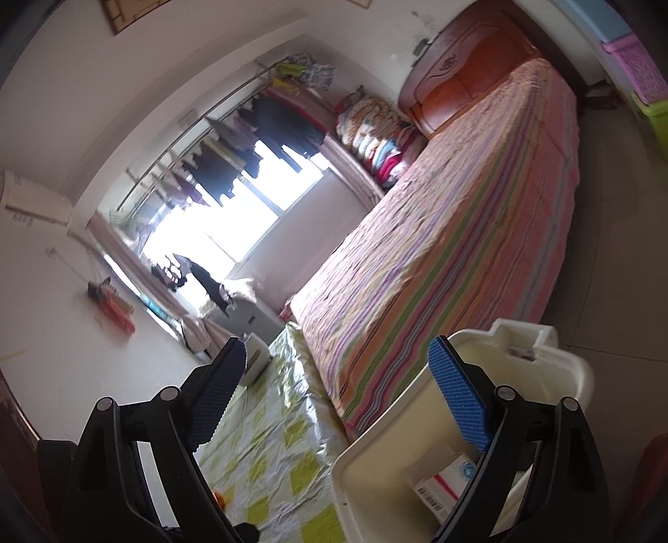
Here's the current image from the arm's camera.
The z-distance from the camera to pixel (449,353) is 9.3 centimeters.
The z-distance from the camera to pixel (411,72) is 168.5 centimeters.
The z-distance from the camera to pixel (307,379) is 52.3 centimeters.
